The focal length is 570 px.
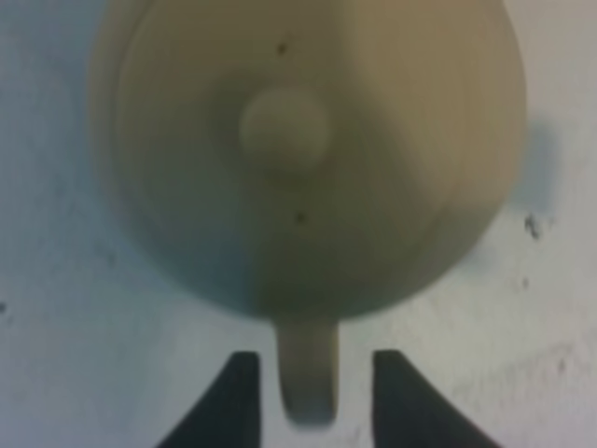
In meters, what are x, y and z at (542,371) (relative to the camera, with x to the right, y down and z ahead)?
(0.077, 0.047, 0.181)

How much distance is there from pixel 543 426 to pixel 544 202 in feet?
0.244

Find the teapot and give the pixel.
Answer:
(308,150)

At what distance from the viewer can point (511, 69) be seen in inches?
5.98

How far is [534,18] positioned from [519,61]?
12mm

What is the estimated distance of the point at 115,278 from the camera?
0.584 feet

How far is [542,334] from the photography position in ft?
0.583

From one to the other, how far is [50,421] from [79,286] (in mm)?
51

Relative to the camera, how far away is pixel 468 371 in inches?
7.16

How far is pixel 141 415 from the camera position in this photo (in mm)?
189

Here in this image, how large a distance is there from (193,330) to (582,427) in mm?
129

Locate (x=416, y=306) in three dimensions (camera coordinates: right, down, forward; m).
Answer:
(0.037, 0.027, 0.177)

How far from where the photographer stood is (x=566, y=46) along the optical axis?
6.16 inches

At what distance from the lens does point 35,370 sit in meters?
0.187

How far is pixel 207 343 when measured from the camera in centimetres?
18.2
